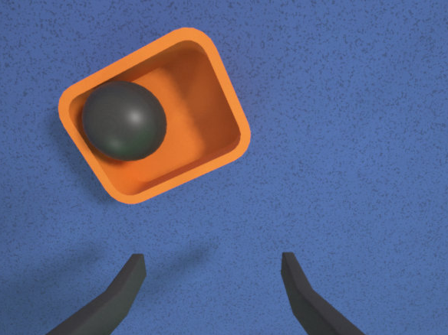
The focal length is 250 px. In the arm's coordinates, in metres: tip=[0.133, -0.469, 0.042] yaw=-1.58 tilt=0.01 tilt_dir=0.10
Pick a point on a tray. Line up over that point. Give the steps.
Tray: at (184, 107)
Going straight down, the gripper lands at: (217, 220)
Error right in the image ≈ -0.020 m
Error up in the image ≈ 0.086 m
Image right, in the arm's axes = (cos(yaw), sin(yaw)) = (cos(-1.58), sin(-1.58)) = (-0.009, -1.000)
Image up, in the arm's axes = (-sin(yaw), cos(yaw)) = (1.000, -0.009)
Move = error right * image right + error up * image up = -0.020 * (-0.009, -1.000) + 0.086 * (1.000, -0.009) = (0.086, 0.019) m
New position = tip + move = (0.133, -0.469) + (0.086, 0.019) = (0.219, -0.450) m
Length of the move = sqrt(0.086^2 + 0.019^2) = 0.088 m
Lined up to begin with (within 0.02 m)? 0.088 >= 0.02, so no
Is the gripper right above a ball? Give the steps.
Ball: at (124, 121)
Going straight down, the gripper lands at: (217, 220)
Error right in the image ≈ -0.043 m
Error up in the image ≈ 0.080 m
Image right, in the arm's axes = (cos(yaw), sin(yaw)) = (cos(-1.58), sin(-1.58)) = (-0.009, -1.000)
Image up, in the arm's axes = (-sin(yaw), cos(yaw)) = (1.000, -0.009)
Move = error right * image right + error up * image up = -0.043 * (-0.009, -1.000) + 0.080 * (1.000, -0.009) = (0.080, 0.042) m
New position = tip + move = (0.133, -0.469) + (0.080, 0.042) = (0.213, -0.427) m
Length of the move = sqrt(0.080^2 + 0.042^2) = 0.090 m
Lined up (within 0.02 m)? 0.090 >= 0.02, so no
